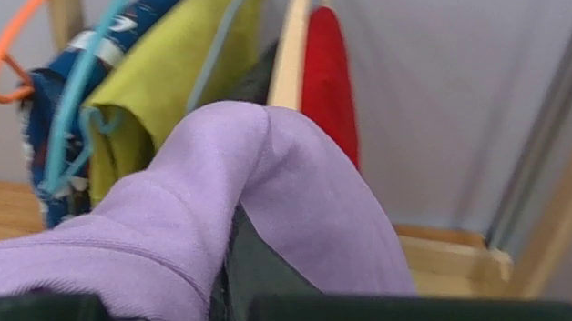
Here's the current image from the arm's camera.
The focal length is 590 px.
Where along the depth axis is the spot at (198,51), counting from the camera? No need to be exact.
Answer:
0.54 metres
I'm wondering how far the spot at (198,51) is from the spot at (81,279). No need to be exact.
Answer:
0.48 metres
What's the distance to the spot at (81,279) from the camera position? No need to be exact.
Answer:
0.08 metres
